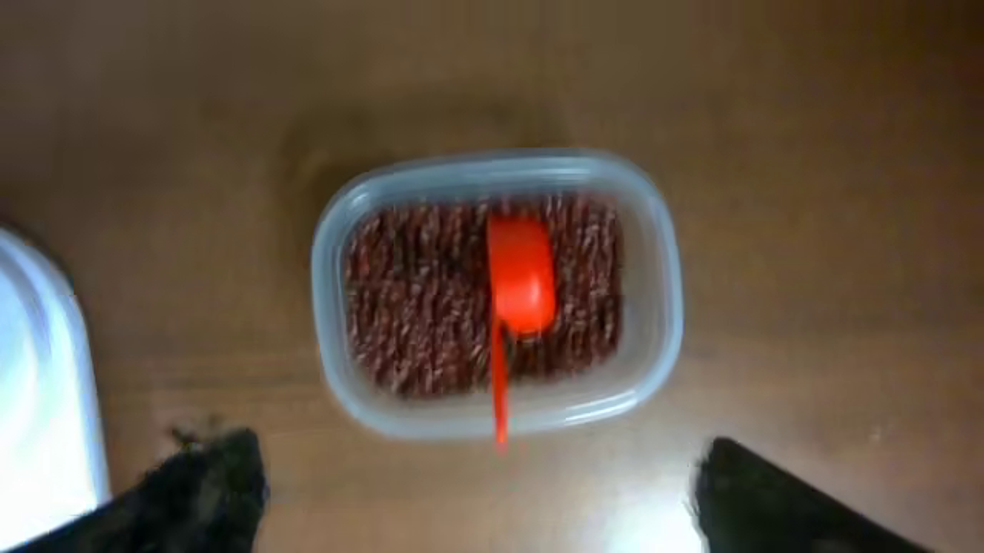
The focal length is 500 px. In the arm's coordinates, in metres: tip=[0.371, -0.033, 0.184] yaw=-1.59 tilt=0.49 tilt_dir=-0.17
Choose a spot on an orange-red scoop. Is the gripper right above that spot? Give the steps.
Orange-red scoop: pixel (517, 292)
Where the gripper would land: (465, 366)
Offset right in the image ≈ 0.023 m
Offset up in the image ≈ 0.034 m
Image right, in the arm's axes = (cos(yaw), sin(yaw)) = (cos(-1.59), sin(-1.59)) = (-0.019, -1.000)
Image up, in the arm's axes = (-sin(yaw), cos(yaw)) = (1.000, -0.019)
Move = offset right × image right + offset up × image up = 0.023 × (-0.019, -1.000) + 0.034 × (1.000, -0.019) = (0.034, -0.024) m
New position = tip + move = (0.371, -0.033) + (0.034, -0.024) = (0.405, -0.057) m
Distance to move = √(0.034² + (-0.024)²) = 0.042 m
Lined up (within 0.02 m)? 0.042 ≥ 0.02, so no
